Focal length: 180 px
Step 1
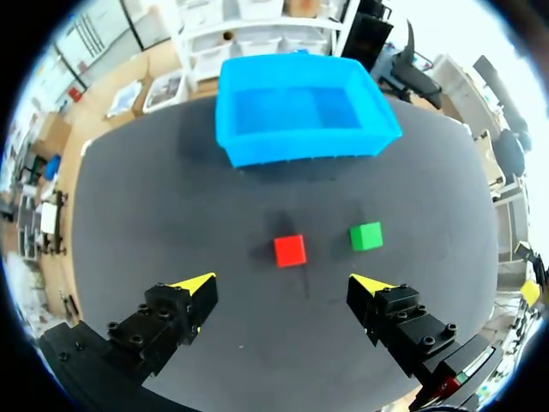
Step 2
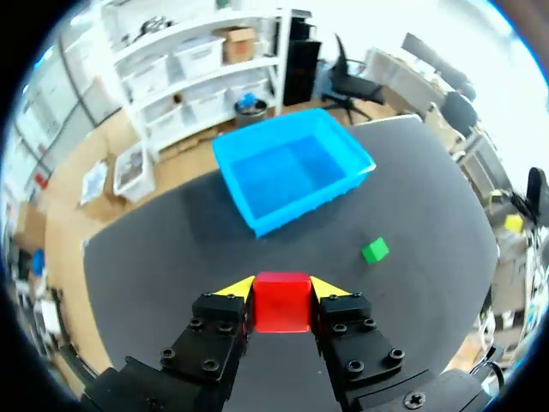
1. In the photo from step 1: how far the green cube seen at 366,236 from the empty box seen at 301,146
132 millimeters.
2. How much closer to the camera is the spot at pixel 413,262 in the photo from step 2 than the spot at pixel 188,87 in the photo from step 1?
779 millimeters.
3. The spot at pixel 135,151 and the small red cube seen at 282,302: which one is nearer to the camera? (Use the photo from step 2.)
The small red cube seen at 282,302.
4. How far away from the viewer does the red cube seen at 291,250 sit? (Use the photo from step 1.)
189 millimeters.
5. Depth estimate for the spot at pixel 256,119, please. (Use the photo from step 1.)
249 millimeters.
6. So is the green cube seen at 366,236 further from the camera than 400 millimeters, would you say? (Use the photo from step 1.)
No.
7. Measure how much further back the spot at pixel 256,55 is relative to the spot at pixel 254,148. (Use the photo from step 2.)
633 millimeters.
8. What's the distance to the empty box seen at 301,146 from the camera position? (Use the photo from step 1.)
205 millimeters.
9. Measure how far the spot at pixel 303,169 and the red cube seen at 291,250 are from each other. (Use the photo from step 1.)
111 millimeters.
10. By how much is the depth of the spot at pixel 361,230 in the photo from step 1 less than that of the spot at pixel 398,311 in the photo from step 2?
37 millimeters.
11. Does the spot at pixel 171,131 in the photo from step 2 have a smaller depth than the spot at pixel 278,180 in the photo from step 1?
No.
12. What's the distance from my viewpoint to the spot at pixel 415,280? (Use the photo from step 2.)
261 millimeters.
